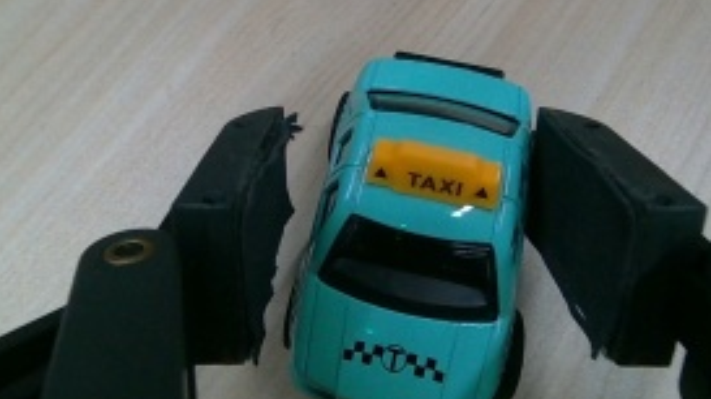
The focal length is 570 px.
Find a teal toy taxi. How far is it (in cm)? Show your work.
Pixel: (402, 316)
Edge pixels: (315, 223), (519, 263)
Size in the image = sqrt((519 - 315)**2 + (263 - 223)**2) = 208 px
Real size ~ 3.1 cm
Depth = focal length * real size / size in the image = 570 * 3.1 / 208 = 8.5 cm
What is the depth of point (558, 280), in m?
0.088
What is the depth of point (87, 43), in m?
0.140
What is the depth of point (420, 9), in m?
0.144
